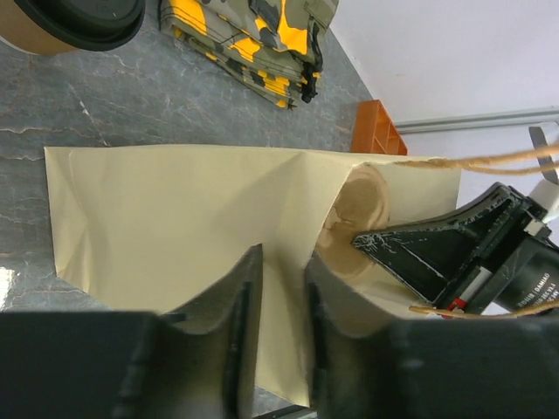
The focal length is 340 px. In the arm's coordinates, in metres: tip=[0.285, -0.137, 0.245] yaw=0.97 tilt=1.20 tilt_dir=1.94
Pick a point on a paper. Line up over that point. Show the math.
Paper: at (175, 209)
Where the gripper would land: (187, 245)
Error right in the image ≈ -0.005 m
Error up in the image ≈ 0.018 m
Image right, in the arm's axes = (cos(yaw), sin(yaw)) = (cos(0.97), sin(0.97)) = (0.565, 0.825)
Image up, in the arm's axes = (-sin(yaw), cos(yaw)) = (-0.825, 0.565)
Move = error right × image right + error up × image up = -0.005 × (0.565, 0.825) + 0.018 × (-0.825, 0.565) = (-0.018, 0.006) m
Target = tip + move = (0.285, -0.137) + (-0.018, 0.006) = (0.267, -0.131) m
Distance to move = √((-0.018)² + 0.006²) = 0.019 m
Lined up before moving (within 0.02 m)? 0.019 < 0.02, so yes
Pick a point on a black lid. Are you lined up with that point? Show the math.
Black lid: at (74, 22)
Where the gripper would land: (187, 245)
Error right in the image ≈ -0.026 m
Error up in the image ≈ 0.132 m
Image right, in the arm's axes = (cos(yaw), sin(yaw)) = (cos(0.97), sin(0.97)) = (0.565, 0.825)
Image up, in the arm's axes = (-sin(yaw), cos(yaw)) = (-0.825, 0.565)
Move = error right × image right + error up × image up = -0.026 × (0.565, 0.825) + 0.132 × (-0.825, 0.565) = (-0.124, 0.053) m
Target = tip + move = (0.285, -0.137) + (-0.124, 0.053) = (0.161, -0.084) m
Distance to move = √((-0.124)² + 0.053²) = 0.135 m
Lined up (within 0.02 m)? 0.135 ≥ 0.02, so no
